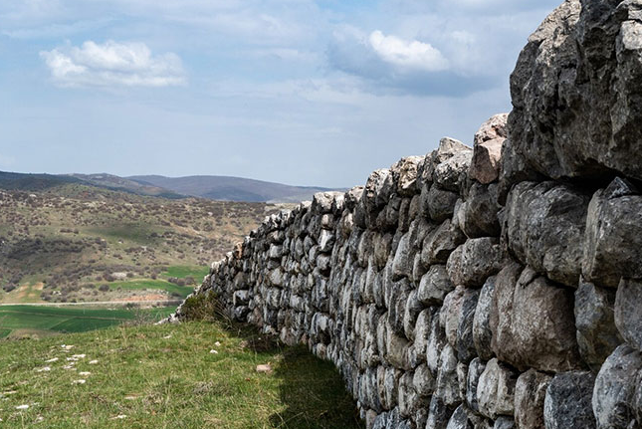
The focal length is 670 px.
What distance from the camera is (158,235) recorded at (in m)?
55.4

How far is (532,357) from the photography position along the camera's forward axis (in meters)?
2.68

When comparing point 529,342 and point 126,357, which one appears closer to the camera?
point 529,342

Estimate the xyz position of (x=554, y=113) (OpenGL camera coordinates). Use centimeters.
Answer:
(89, 38, -252)

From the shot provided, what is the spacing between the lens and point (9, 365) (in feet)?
32.7

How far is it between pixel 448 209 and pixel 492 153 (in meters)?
0.79

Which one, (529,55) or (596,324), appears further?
(529,55)

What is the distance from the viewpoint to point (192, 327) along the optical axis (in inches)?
481

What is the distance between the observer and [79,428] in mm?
5921

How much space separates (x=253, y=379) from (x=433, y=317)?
387 cm

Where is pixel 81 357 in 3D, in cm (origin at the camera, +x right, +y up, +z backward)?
(-356, -213, -992)

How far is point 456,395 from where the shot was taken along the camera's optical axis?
12.1 feet

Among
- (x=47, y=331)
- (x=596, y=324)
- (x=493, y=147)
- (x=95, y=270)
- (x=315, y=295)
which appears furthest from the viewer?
(x=95, y=270)

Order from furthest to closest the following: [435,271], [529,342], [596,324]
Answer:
[435,271]
[529,342]
[596,324]

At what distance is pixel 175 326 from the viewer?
40.6ft

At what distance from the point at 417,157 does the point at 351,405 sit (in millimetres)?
2561

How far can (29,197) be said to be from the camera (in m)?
60.5

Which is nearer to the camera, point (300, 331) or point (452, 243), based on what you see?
point (452, 243)

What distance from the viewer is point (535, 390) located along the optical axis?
265 centimetres

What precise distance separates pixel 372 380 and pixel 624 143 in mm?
3997

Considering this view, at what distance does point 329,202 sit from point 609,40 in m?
6.75

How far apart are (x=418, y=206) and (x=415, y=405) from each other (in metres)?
1.40

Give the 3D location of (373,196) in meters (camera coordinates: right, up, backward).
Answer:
(0.49, 0.17, -6.17)
